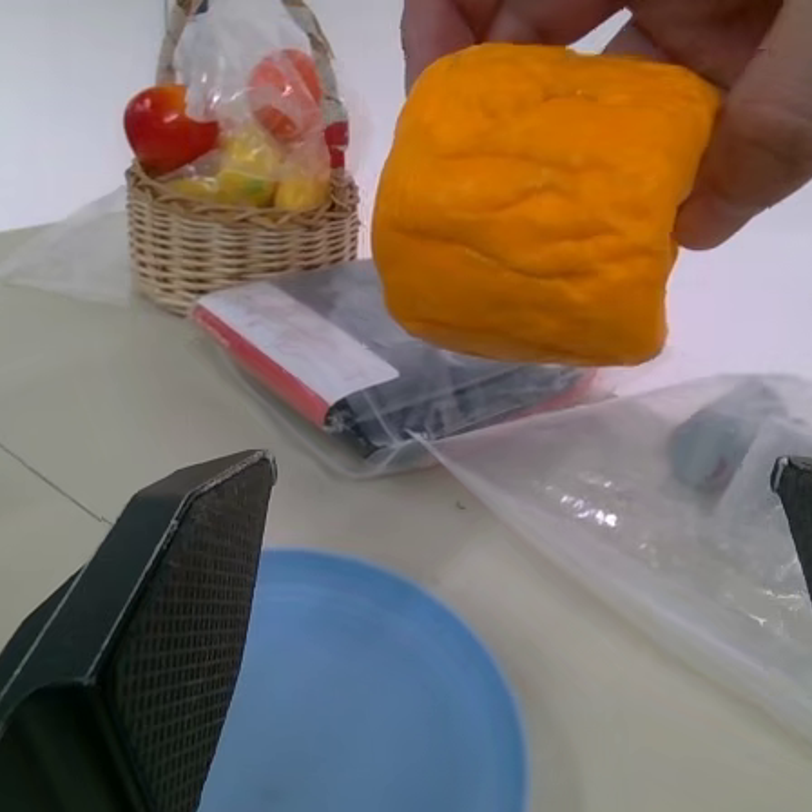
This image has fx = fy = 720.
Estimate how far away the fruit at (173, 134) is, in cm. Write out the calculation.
Physical size ≈ 5.7 cm
Edges: (151, 89), (188, 163)
Size in pixels = √((188 - 151)² + (163 - 89)²) = 83 px
Distance = focal length · physical size / size in pixels = 720 · 5.7 / 83 = 49.4 cm
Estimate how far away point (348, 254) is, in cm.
58.7
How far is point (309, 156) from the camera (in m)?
0.53
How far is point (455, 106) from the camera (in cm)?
12.9
